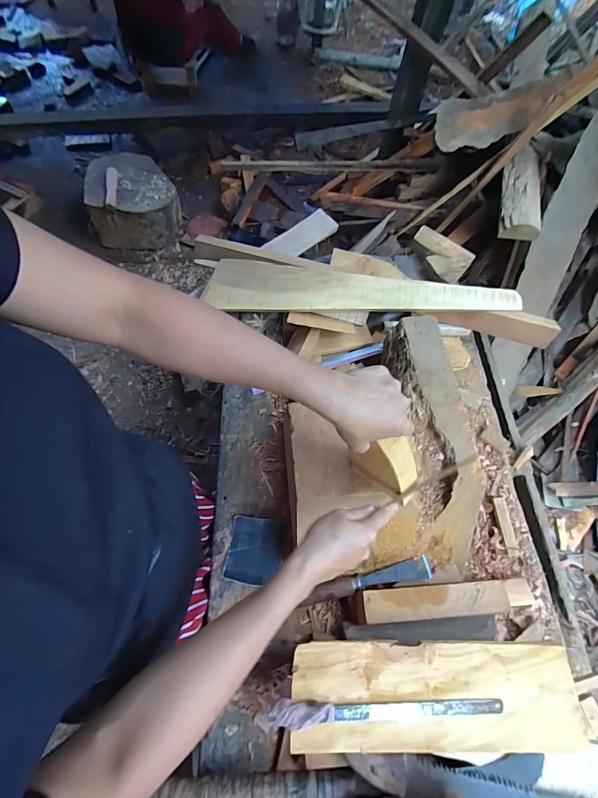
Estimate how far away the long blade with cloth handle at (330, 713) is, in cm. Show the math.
Edges: (258, 714), (497, 714)
Actual size ≈ 32.6 cm
Apparent size = 497 - 258 = 239 px
Focal length ≈ 350 px
Depth = focal length * actual size / apparent size = 350 * 32.6 / 239 = 47.7 cm
